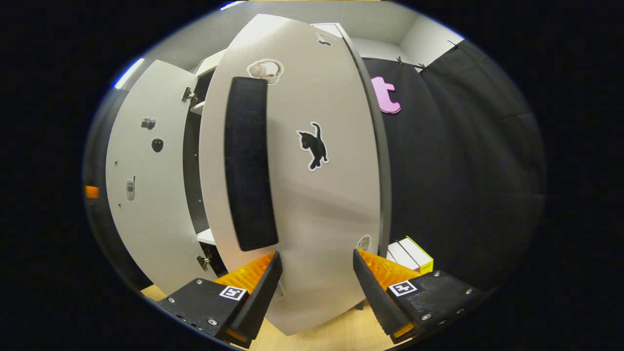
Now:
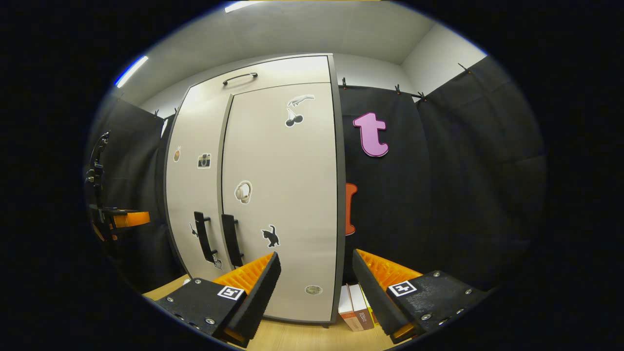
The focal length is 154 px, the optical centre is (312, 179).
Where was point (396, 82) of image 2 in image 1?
[397, 55]
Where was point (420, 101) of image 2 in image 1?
[422, 71]
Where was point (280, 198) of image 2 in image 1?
[314, 98]
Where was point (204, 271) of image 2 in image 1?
[193, 248]
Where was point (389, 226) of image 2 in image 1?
[416, 187]
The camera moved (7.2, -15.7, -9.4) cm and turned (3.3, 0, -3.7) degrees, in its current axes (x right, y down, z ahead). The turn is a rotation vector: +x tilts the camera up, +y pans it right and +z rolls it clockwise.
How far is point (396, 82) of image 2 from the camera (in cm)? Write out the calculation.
In image 1: (397, 55)
Lens distortion: too large to triangulate
Depth by eye ~ 111.0 cm
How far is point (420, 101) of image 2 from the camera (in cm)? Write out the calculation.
In image 1: (422, 71)
Lens distortion: too large to triangulate
Depth by eye ~ 72.9 cm
